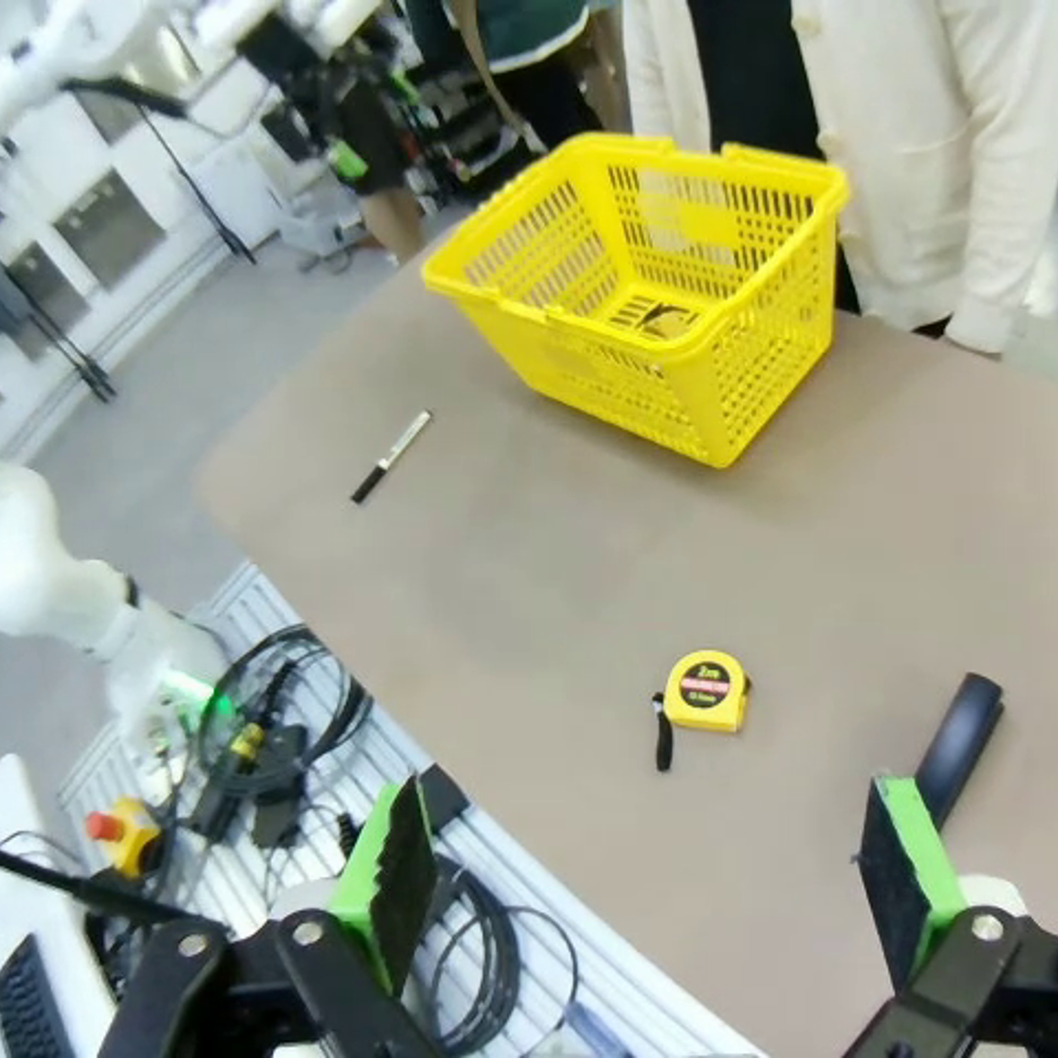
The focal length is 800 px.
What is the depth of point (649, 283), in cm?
89.3
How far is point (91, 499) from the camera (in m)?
2.878
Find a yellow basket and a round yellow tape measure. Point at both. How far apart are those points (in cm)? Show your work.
Yellow basket: pixel (649, 281), depth ≈ 89.3 cm
Round yellow tape measure: pixel (708, 684), depth ≈ 58.4 cm
Offset across the image ≈ 41.2 cm
Depth offset = 89.3 - 58.4 = 30.9 cm
Total distance = sqrt(offset across the image^2 + depth offset^2) = sqrt(41.2^2 + 30.9^2) = 51.5 cm
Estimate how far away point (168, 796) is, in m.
0.866
